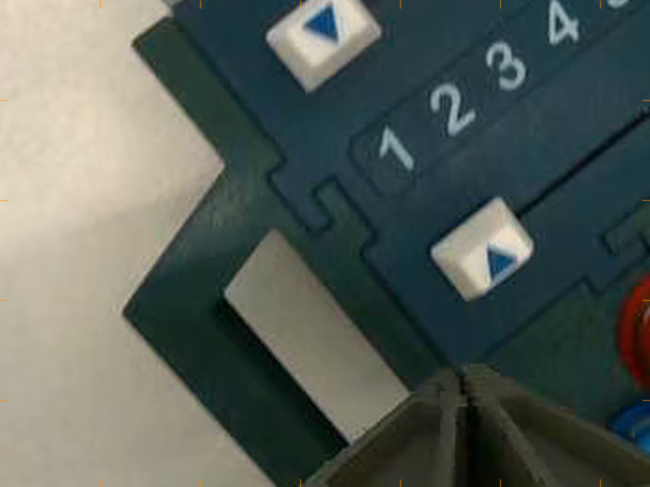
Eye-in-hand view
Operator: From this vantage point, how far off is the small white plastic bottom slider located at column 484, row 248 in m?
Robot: 0.164
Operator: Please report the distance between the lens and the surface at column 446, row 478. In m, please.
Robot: 0.091
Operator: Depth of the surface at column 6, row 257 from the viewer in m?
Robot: 0.257
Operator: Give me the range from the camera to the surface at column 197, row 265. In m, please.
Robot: 0.173
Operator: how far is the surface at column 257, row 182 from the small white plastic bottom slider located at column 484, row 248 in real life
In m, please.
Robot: 0.049
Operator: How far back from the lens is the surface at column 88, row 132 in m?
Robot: 0.252
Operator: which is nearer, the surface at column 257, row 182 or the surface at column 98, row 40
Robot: surface at column 257, row 182
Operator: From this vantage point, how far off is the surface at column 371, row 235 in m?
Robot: 0.175
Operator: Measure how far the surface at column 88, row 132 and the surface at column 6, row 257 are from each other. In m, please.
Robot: 0.046
